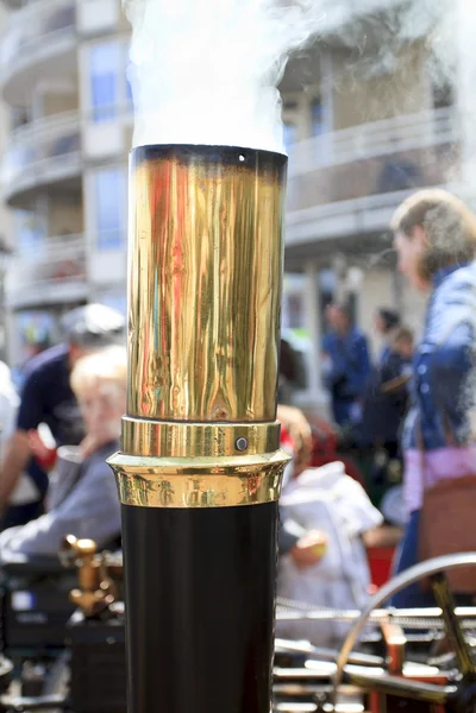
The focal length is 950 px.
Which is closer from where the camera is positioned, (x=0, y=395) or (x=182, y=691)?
(x=182, y=691)

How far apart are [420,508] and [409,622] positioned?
59 centimetres

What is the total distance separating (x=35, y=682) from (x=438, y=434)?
4.24 feet

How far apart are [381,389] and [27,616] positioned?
313 centimetres

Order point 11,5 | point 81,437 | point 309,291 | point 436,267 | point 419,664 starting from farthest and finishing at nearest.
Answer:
point 11,5, point 309,291, point 81,437, point 436,267, point 419,664

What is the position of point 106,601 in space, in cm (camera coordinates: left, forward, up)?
(27, 194, -50)

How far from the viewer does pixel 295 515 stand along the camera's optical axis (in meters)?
2.89

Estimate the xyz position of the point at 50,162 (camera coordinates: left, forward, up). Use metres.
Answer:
(4.71, 23.95, 4.89)

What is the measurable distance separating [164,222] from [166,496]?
25 cm

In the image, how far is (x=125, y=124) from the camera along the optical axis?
20844 millimetres

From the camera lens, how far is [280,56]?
110cm

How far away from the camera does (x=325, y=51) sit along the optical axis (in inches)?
72.8

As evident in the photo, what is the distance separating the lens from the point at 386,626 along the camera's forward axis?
1682mm

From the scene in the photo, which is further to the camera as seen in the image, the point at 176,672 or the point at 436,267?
the point at 436,267

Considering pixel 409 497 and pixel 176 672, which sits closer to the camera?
pixel 176 672

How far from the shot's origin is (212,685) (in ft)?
2.94

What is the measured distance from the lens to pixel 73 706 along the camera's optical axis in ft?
6.30

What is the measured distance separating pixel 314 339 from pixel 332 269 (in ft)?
4.31

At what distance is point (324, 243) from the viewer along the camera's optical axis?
1327cm

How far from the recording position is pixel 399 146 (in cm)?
380

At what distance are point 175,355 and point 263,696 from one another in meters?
0.36

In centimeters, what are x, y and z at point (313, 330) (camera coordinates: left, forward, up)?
(-121, 1530, 41)

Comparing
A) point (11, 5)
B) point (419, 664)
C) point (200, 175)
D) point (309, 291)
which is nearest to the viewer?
point (200, 175)
